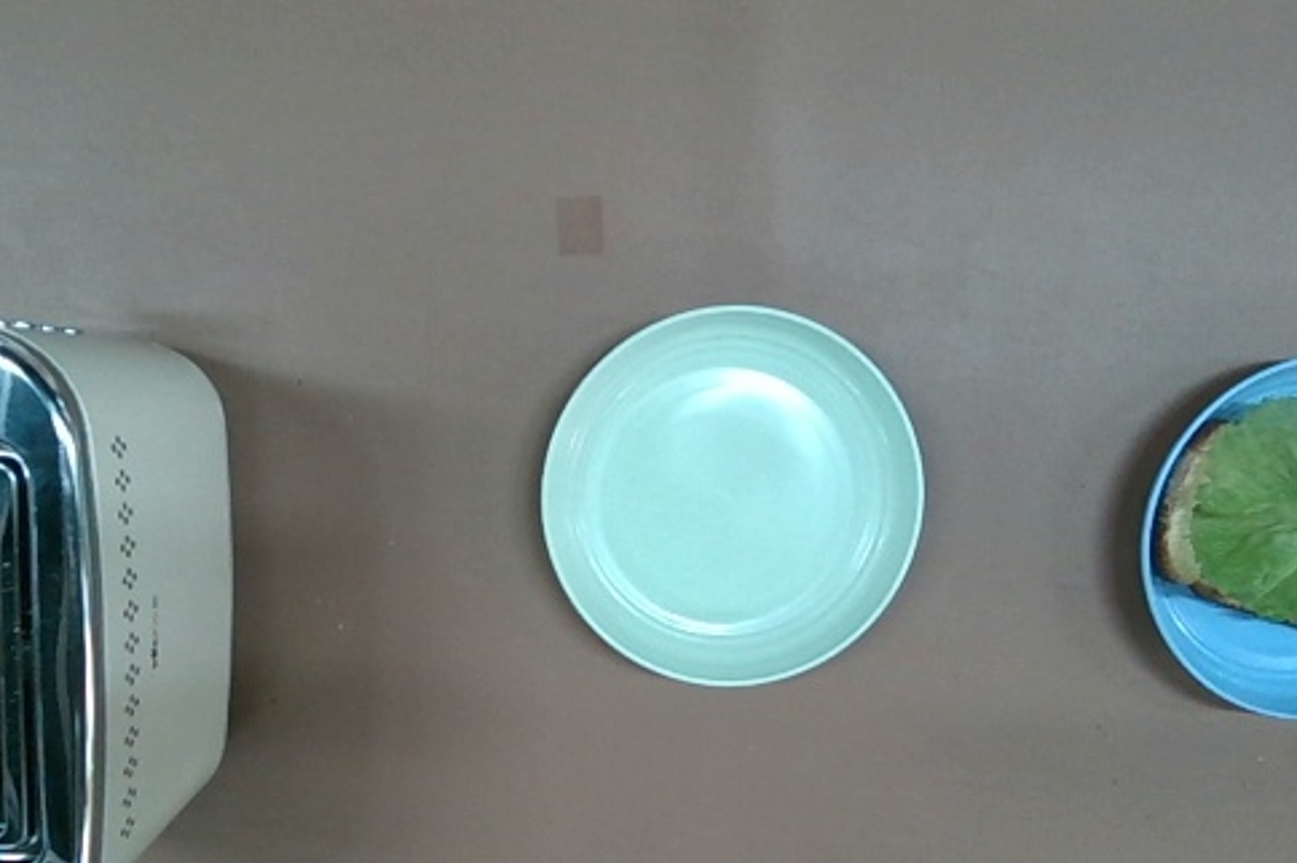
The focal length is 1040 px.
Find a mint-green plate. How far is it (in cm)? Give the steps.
Position in the image: (735, 462)
Edge pixels: (542, 495), (923, 495)
Apparent size = 923 - 542 = 381 px
True size ~ 19.9 cm
Distance from the camera = focal length * true size / apparent size = 1040 * 19.9 / 381 = 54.3 cm
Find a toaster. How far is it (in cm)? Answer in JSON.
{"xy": [25, 475], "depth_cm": 37.5}
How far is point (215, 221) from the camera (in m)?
0.540
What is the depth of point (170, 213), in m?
0.540
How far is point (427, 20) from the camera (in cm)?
53.0
